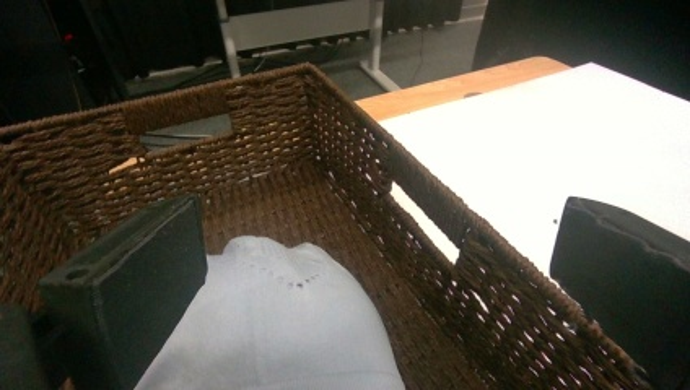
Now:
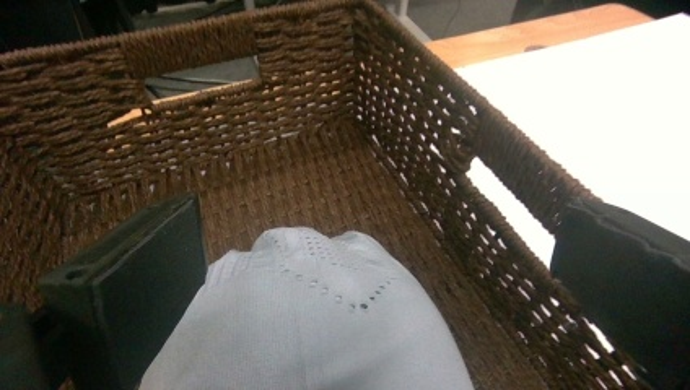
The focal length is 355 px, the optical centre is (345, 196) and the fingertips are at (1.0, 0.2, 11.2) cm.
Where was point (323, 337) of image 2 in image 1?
[267, 303]
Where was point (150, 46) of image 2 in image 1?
[145, 110]
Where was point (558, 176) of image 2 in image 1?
[435, 185]
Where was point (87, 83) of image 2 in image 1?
[95, 140]
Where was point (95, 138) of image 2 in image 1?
[98, 183]
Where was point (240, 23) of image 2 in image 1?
[214, 90]
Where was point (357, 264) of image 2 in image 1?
[299, 260]
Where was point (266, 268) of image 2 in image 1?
[228, 263]
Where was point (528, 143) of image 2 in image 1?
[416, 164]
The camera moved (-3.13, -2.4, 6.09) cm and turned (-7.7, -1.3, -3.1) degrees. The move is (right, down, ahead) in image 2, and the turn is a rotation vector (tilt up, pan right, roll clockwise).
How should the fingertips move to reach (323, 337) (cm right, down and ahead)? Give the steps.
Match in image 1: (267, 303)
Lens distortion: small
Corrected for the turn = (267, 303) rotated by (7.7, 1.3, 3.1) degrees = (273, 248)
Shift in y = 248 - 337 = -89 px
Pixels from centre = 248 - 196 = 52 px
Depth = (focal length × move down - pixels from centre × move ahead) / shift = (355 × (-2.4) - 52 × 6.09) / (-89) = (-852 - 316.68) / (-89) = -1168.68 / (-89) = 13.1 cm
Right of the camera = (x - centre x) × depth / focal length = (323 - 345) × 13.1 / 355 = -0.8 cm
Down from the camera = (y - centre y) × depth / focal length = (337 - 196) × 13.1 / 355 = 5.2 cm
From the fingertips = (right, down, depth) - fingertips = (-0.8, 5.2, 13.1) - (1.0, 0.2, 11.2) = (-1.8, 5.0, 1.9) cm
Is that point where the fingertips would close? no
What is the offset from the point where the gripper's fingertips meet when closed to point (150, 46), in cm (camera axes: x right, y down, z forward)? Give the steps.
Match in image 1: (145, 110)
Lens distortion: small
Corrected for the turn = (145, 110) rotated by (7.7, 1.3, 3.1) degrees = (153, 48)
Shift in x = 153 - 150 = 3 px, too small to triangulate
Depth by eye ≈ 22.3 cm
Right of the camera ≈ -12.4 cm
Down from the camera ≈ -9.5 cm
From the fingertips = (right, down, depth) - fingertips = (-12.4, -9.5, 22.3) - (1.0, 0.2, 11.2) = (-13.4, -9.7, 11.1) cm
Is that point where the fingertips would close? no
